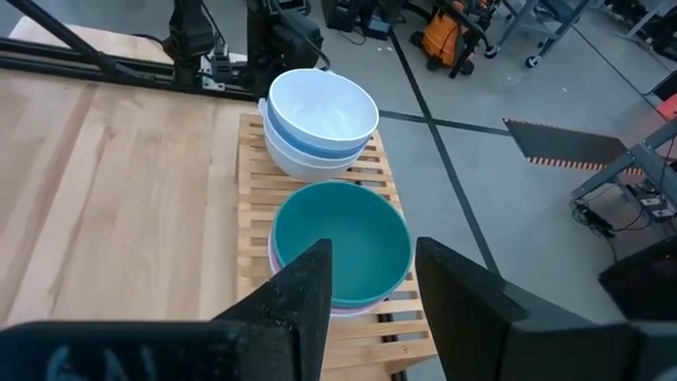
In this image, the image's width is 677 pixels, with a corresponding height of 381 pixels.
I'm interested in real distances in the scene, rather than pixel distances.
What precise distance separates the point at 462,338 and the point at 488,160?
2.619 meters

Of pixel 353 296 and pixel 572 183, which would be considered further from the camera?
pixel 572 183

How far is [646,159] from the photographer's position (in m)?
2.124

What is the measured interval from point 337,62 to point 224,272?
7.788ft

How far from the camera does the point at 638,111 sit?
12.529 ft

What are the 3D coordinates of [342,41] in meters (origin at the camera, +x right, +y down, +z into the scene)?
(0.027, -1.269, 2.858)

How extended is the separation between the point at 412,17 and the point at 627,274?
2952 millimetres

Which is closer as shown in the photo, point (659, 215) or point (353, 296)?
point (353, 296)

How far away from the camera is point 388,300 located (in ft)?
1.492

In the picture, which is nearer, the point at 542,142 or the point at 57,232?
the point at 57,232

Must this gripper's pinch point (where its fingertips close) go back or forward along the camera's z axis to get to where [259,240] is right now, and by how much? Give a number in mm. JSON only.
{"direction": "forward", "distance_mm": 338}

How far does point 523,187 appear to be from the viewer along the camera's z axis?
239.5 centimetres

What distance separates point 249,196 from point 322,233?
0.456 ft

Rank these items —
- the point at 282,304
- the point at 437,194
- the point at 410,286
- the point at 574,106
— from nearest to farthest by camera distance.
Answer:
the point at 282,304, the point at 410,286, the point at 437,194, the point at 574,106

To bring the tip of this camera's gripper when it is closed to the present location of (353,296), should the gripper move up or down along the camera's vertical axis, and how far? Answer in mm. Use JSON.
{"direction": "down", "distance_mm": 85}

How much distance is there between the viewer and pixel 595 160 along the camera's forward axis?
291.5 cm

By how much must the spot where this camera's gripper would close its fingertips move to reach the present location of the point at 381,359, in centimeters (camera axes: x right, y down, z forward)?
(3.9, 17.6, 29.7)

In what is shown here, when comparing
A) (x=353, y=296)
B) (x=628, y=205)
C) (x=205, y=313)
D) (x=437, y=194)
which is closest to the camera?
(x=353, y=296)

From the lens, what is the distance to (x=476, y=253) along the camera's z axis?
191.2cm

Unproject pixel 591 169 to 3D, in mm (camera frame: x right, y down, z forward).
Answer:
(2083, -203, 2813)

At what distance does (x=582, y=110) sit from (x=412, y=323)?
3921mm

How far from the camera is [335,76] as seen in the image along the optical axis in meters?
0.505

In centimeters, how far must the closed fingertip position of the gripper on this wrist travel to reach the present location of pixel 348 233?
30.4

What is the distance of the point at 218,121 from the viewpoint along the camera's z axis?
30.35 inches

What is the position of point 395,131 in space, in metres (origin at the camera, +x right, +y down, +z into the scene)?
(0.381, -0.426, 2.344)

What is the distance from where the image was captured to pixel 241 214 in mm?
462

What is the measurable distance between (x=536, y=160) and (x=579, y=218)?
53.0 centimetres
